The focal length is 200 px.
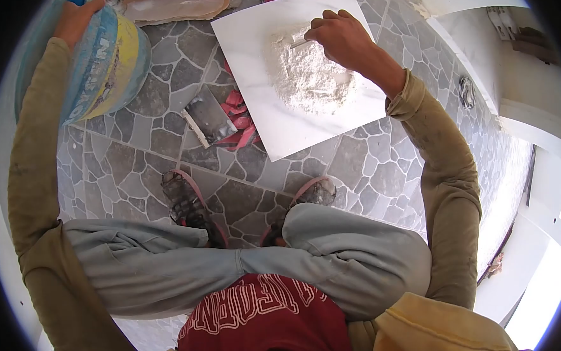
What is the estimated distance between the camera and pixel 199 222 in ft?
1.489

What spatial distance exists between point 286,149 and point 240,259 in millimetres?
284

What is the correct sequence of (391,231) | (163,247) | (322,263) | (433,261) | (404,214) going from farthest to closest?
(404,214) > (163,247) > (322,263) > (391,231) > (433,261)

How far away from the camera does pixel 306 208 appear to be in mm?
403

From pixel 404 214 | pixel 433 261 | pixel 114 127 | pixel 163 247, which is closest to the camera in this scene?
pixel 433 261

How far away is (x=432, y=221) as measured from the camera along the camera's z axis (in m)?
0.215

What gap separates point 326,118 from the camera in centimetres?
47.4

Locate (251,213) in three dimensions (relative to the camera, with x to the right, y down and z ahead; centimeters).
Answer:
(-8.6, 11.0, 56.4)

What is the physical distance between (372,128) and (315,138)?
0.194m

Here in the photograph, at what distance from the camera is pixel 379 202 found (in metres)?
0.624

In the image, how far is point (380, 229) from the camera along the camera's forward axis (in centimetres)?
24.2

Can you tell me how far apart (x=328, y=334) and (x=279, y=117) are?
0.435 metres

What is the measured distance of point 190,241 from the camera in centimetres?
37.1

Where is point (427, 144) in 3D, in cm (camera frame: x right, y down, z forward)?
(22.0, -4.9, 23.3)

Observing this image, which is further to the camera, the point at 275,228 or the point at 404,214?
the point at 404,214

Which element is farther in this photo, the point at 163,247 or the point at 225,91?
the point at 225,91

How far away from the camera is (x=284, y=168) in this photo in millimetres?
532

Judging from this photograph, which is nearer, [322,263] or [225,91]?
[322,263]

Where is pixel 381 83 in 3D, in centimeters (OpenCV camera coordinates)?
(14.8, -13.7, 24.0)

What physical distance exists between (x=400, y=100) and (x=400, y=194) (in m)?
0.524

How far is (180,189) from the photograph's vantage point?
0.460 metres

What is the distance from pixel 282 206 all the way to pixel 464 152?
476 mm

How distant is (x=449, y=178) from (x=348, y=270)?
0.667 feet
